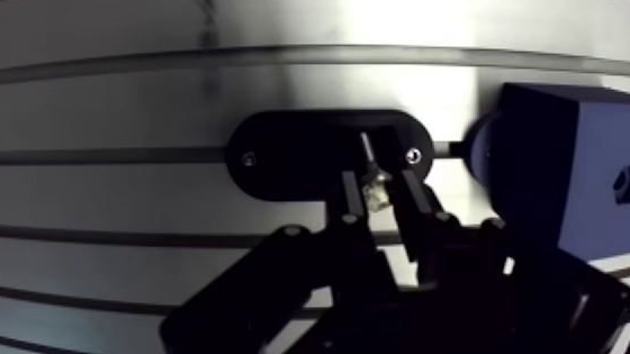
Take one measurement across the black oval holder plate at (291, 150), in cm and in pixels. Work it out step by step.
True span ≈ 10.4 cm
Opposite edges: (226, 155), (433, 155)
Span in pixels = 433 - 226 = 207 px
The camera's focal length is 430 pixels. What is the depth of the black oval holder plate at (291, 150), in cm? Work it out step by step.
Distance = focal length × true span / span in pixels = 430 × 10.4 / 207 = 21.6 cm
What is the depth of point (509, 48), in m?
0.208
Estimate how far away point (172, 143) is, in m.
0.218
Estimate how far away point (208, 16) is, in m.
0.203
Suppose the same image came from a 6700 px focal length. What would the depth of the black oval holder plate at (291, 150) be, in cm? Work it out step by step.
Distance = focal length × true span / span in pixels = 6700 × 10.4 / 207 = 336.6 cm
